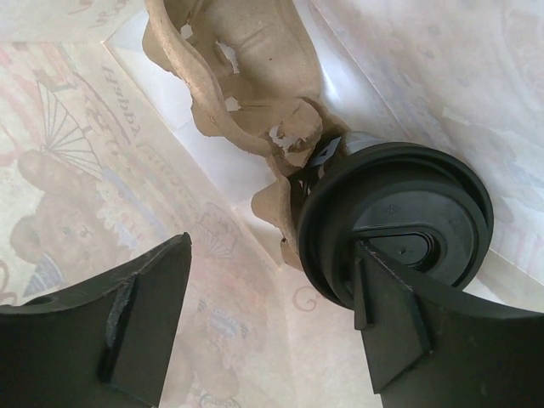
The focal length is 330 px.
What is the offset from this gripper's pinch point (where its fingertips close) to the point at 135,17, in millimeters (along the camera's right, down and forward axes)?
(-82, -132, 52)

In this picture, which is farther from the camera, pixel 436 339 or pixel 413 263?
pixel 413 263

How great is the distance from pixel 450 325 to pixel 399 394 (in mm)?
38

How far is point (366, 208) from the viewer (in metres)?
0.130

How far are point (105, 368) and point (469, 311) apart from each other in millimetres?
80

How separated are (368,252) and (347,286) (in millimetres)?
30

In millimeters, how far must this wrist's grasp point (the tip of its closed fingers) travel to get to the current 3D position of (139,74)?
149

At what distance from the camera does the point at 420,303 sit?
77mm

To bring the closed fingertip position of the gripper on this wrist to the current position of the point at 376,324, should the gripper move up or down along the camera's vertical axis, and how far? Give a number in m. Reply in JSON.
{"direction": "down", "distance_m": 0.021}

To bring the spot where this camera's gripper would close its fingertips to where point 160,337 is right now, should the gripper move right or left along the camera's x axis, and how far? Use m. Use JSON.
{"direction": "left", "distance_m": 0.035}

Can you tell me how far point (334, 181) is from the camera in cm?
14.1

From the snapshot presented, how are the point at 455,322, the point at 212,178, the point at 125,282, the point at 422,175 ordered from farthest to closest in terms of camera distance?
the point at 212,178 > the point at 422,175 > the point at 125,282 > the point at 455,322

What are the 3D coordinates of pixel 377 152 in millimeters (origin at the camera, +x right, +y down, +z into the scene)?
(43, -21, 137)

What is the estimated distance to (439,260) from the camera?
140mm

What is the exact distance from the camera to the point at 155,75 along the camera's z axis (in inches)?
8.54

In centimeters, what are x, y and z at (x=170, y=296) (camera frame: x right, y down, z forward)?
(-3.8, 3.4, 12.2)

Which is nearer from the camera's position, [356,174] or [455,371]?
[455,371]

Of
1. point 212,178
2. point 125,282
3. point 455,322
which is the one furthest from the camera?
point 212,178

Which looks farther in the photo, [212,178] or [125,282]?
[212,178]

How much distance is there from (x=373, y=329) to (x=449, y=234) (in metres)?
0.054

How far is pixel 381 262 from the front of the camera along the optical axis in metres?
0.108

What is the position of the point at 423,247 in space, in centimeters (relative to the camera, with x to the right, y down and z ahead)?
(6.3, 1.8, 13.9)

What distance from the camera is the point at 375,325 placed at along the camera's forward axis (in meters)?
0.109

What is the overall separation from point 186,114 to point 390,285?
0.185 metres

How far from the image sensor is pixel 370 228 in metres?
0.134

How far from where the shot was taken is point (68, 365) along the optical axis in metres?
0.064
